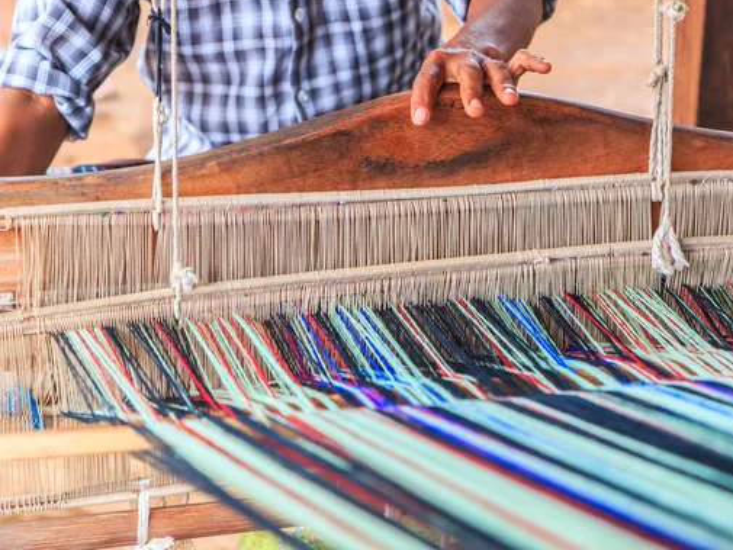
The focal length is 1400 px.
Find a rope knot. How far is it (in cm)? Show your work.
Pixel: (668, 250)
Edge pixels: (662, 218), (671, 275)
Size in pixels = sqrt((671 - 662)^2 + (275 - 218)^2) = 58 px
Physical size: about 4.3 cm
Depth = focal length * physical size / size in pixels = 1400 * 4.3 / 58 = 103.8 cm
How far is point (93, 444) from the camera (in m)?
0.870
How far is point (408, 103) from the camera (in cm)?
99.5
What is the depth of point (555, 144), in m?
1.031
